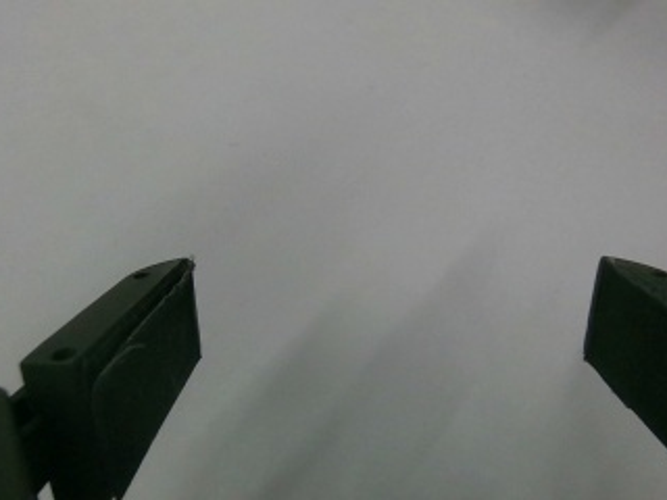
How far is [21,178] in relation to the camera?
0.576ft

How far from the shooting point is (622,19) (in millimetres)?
195

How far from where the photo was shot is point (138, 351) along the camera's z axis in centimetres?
7.2

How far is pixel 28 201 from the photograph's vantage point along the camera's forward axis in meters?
0.171

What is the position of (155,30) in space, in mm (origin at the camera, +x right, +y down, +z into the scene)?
(-83, -102, 212)

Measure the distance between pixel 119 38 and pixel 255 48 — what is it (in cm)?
6.5

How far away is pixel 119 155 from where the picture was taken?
7.00 inches

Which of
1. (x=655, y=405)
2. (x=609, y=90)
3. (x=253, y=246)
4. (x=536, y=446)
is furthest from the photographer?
(x=609, y=90)

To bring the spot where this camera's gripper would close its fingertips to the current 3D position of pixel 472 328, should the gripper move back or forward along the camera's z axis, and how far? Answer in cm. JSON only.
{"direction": "forward", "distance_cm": 2.3}

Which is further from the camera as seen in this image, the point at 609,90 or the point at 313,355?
the point at 609,90

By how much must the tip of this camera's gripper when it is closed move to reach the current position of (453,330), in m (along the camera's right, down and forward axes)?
(0.023, 0.017, 0.023)

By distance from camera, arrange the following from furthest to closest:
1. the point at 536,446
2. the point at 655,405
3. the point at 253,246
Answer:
1. the point at 253,246
2. the point at 536,446
3. the point at 655,405

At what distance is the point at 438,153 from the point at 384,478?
0.365 ft

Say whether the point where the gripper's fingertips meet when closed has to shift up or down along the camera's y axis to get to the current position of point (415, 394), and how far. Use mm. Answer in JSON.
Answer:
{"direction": "down", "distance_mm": 34}

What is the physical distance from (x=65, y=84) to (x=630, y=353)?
22.6 centimetres

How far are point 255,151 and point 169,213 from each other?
0.129 ft

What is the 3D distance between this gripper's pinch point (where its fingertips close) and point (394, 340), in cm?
3.1

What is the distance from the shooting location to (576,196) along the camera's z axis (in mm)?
155

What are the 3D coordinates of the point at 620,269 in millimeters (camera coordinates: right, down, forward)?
(54, 4, 84)

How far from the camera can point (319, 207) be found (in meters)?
0.160

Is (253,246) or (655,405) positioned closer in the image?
(655,405)

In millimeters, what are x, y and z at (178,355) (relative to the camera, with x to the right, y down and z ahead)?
(-29, 20, 86)

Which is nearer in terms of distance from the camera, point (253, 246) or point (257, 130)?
point (253, 246)

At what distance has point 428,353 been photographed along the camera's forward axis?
0.438 ft

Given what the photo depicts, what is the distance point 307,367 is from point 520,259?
0.076 m

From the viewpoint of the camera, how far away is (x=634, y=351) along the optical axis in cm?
8.0

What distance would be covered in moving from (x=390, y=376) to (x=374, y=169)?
0.245ft
